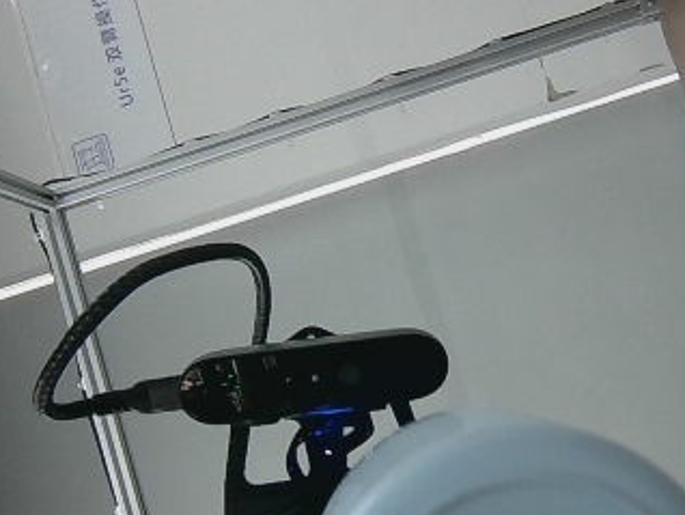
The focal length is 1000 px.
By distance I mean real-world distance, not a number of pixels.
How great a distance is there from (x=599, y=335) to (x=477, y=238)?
15.62 inches

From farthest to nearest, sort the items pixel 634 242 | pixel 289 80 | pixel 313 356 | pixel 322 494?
1. pixel 289 80
2. pixel 634 242
3. pixel 313 356
4. pixel 322 494

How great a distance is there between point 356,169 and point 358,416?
2.314 meters

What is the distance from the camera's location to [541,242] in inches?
99.25

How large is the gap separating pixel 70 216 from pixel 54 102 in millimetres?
1359

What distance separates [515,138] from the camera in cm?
255.7

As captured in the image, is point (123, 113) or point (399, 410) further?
point (123, 113)

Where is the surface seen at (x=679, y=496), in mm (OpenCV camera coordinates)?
(43, 30, 123)

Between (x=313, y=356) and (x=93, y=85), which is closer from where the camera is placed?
(x=313, y=356)

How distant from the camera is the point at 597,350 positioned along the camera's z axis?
247.3 centimetres

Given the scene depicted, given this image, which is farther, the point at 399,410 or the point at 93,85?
the point at 93,85

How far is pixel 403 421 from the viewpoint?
0.329 m

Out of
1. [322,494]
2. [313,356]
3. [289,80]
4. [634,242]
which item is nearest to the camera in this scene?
[322,494]

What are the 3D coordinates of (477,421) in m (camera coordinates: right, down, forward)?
(0.018, 0.022, 0.131)

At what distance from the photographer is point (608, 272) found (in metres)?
2.489

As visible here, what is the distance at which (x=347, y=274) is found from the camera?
258.2 cm

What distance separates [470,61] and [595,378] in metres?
1.303

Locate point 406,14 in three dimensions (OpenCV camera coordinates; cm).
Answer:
(16.8, -63.2, 266.6)

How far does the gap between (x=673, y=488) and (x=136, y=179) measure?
1.405 m

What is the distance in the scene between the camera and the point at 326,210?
8.558 ft

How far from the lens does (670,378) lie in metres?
2.440

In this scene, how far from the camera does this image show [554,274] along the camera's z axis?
2.507 m

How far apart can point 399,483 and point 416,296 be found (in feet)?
7.983
